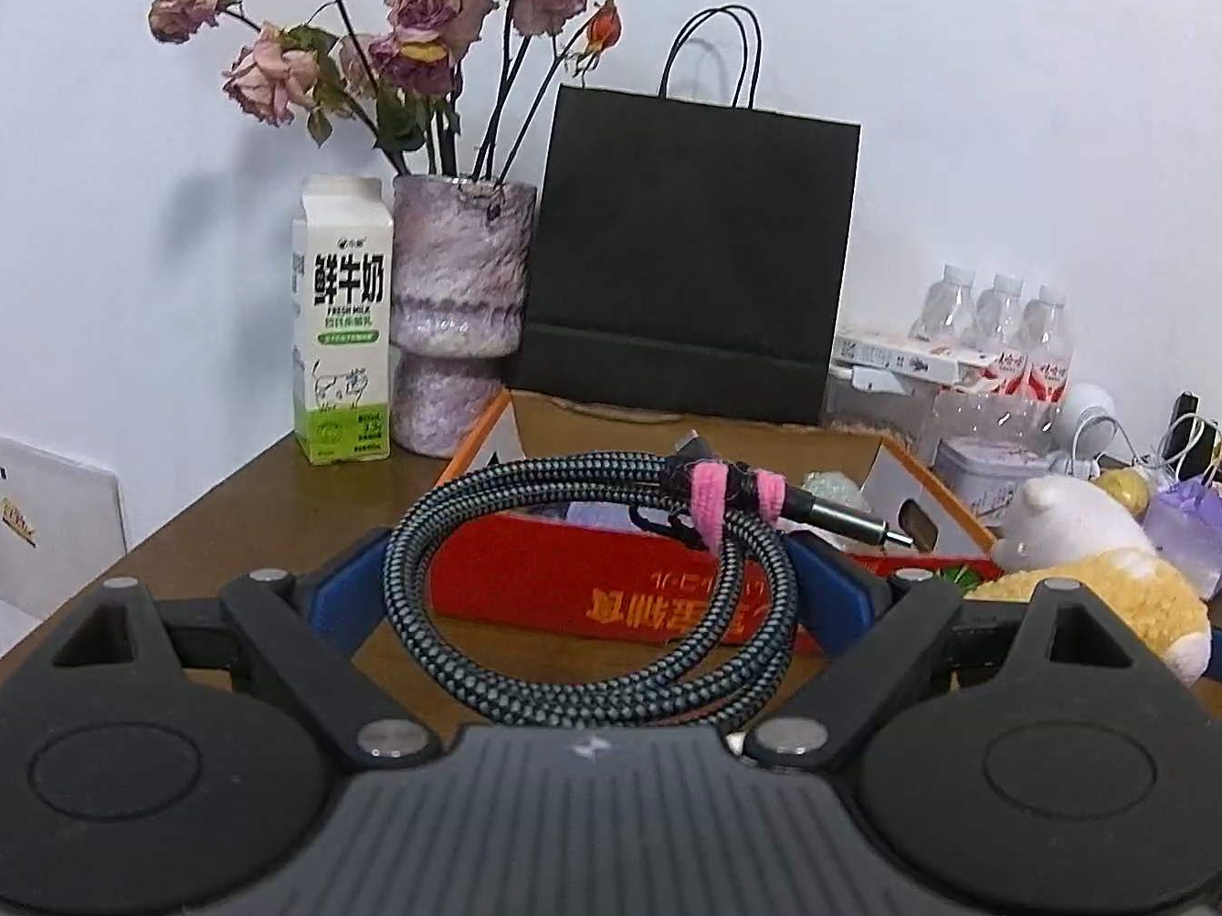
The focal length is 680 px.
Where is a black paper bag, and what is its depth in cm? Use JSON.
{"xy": [690, 230], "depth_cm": 53.5}
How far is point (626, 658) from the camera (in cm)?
33.7
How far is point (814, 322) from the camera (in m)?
0.54
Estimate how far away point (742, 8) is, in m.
0.59
